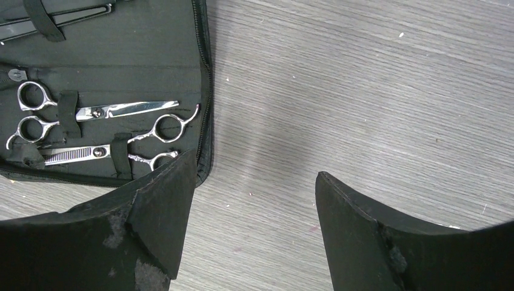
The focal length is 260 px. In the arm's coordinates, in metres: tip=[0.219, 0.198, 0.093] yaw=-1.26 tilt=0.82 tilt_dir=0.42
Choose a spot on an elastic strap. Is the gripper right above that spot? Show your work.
Elastic strap: pixel (45, 26)
Spot straight below the gripper: (265, 159)
Offset right in the picture ~ -0.180 m
Offset up in the picture ~ 0.109 m
Picture right, in the arm's axes = (cos(yaw), sin(yaw)) = (cos(-1.26), sin(-1.26)) = (0.306, -0.952)
Picture up, in the arm's axes = (-sin(yaw), cos(yaw)) = (0.952, 0.306)
Move = offset right * picture right + offset up * picture up = -0.180 * (0.306, -0.952) + 0.109 * (0.952, 0.306) = (0.049, 0.205) m
New position = tip + move = (0.219, 0.198) + (0.049, 0.205) = (0.268, 0.403) m
Length of the move = sqrt(0.049**2 + 0.205**2) = 0.211 m
Lined up (within 0.02 m)? 0.211 >= 0.02, so no
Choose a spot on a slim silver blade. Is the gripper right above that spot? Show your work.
Slim silver blade: pixel (108, 111)
Spot straight below the gripper: (265, 159)
Offset right in the picture ~ -0.143 m
Offset up in the picture ~ 0.042 m
Picture right, in the arm's axes = (cos(yaw), sin(yaw)) = (cos(-1.26), sin(-1.26)) = (0.306, -0.952)
Picture up, in the arm's axes = (-sin(yaw), cos(yaw)) = (0.952, 0.306)
Move = offset right * picture right + offset up * picture up = -0.143 * (0.306, -0.952) + 0.042 * (0.952, 0.306) = (-0.004, 0.149) m
New position = tip + move = (0.219, 0.198) + (-0.004, 0.149) = (0.215, 0.347) m
Length of the move = sqrt((-0.004)**2 + 0.149**2) = 0.149 m
Lined up (within 0.02 m)? 0.149 >= 0.02, so no
